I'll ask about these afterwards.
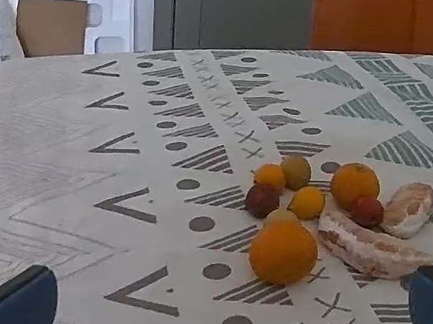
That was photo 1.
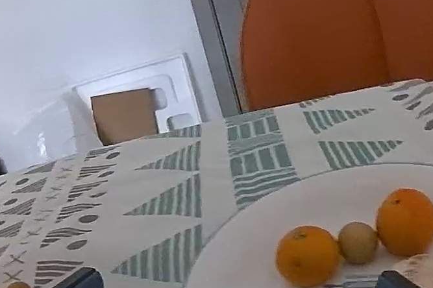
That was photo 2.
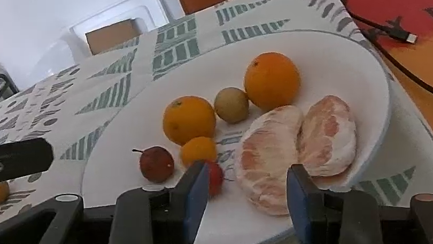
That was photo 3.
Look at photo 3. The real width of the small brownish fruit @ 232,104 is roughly 0.025 metres.
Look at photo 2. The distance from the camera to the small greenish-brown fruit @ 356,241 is 0.288 metres.
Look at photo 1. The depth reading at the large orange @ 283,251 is 0.322 metres.
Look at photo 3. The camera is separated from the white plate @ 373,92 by 0.219 metres.
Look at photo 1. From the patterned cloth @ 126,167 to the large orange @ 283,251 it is 0.164 metres.
